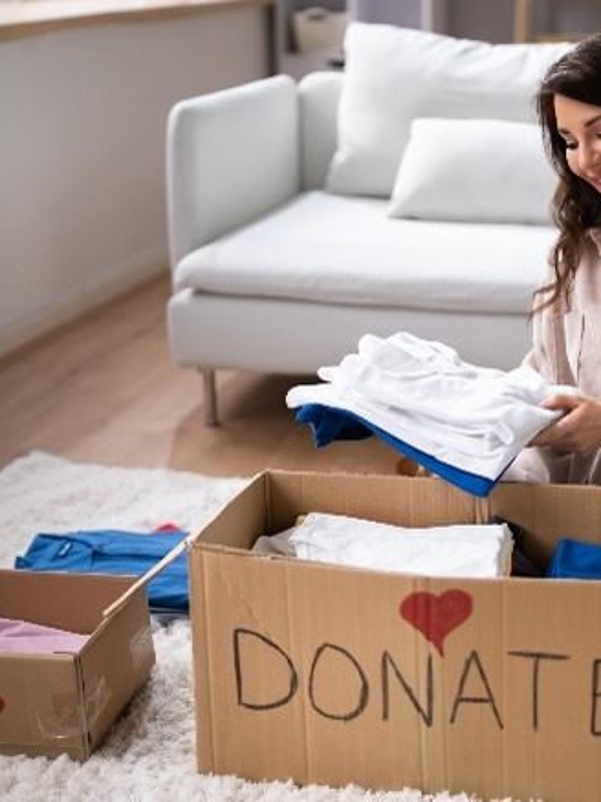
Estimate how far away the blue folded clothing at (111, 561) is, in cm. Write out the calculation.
Endpoints: (13, 565), (187, 565)
Actual span ≈ 27.2 cm
Apparent span = 187 - 13 = 174 px
Focal length ≈ 1460 px
Depth = focal length * actual span / apparent span = 1460 * 27.2 / 174 = 228.2 cm
